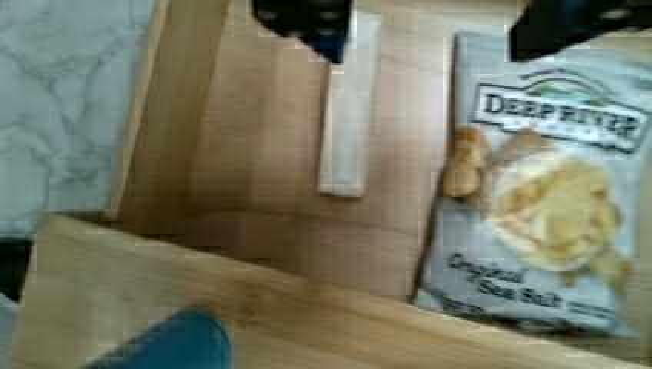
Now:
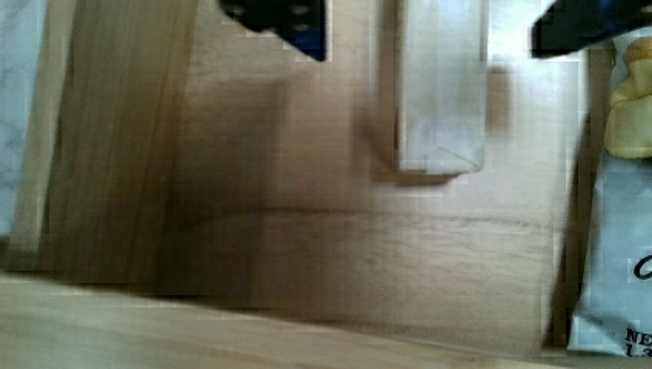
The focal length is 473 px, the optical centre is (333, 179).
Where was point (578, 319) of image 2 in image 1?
[421, 289]
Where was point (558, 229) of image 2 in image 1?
[421, 236]
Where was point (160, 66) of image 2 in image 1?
[186, 121]
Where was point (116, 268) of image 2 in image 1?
[151, 234]
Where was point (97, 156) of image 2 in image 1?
[148, 172]
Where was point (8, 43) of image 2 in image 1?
[91, 88]
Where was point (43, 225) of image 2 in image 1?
[120, 206]
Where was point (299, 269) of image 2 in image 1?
[260, 247]
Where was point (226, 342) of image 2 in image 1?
[202, 265]
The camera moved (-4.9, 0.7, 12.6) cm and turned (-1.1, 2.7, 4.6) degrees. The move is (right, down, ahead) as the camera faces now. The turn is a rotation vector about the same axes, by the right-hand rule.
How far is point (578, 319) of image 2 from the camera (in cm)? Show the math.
In image 1: (421, 289)
Lens distortion: small
With the camera's turn undone = (421, 289) rotated by (1.1, -2.7, -4.6) degrees = (406, 272)
Parallax in x = 406 - 578 = -172 px
Pixels from centre = 406 - 333 = 73 px
Depth = (focal length * move right - pixels from centre * move ahead) / parallax = (473 * (-4.9) - 73 * 12.6) / (-172) = (-2317.7 - 919.8) / (-172) = -3237.5 / (-172) = 18.8 cm
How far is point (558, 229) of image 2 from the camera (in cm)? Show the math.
In image 1: (421, 236)
Lens distortion: small
With the camera's turn undone = (421, 236) rotated by (1.1, -2.7, -4.6) degrees = (402, 220)
Parallax in x = 402 - 558 = -156 px
Pixels from centre = 402 - 333 = 69 px
Depth = (focal length * move right - pixels from centre * move ahead) / parallax = (473 * (-4.9) - 69 * 12.6) / (-156) = (-2317.7 - 869.4) / (-156) = -3187.1 / (-156) = 20.4 cm
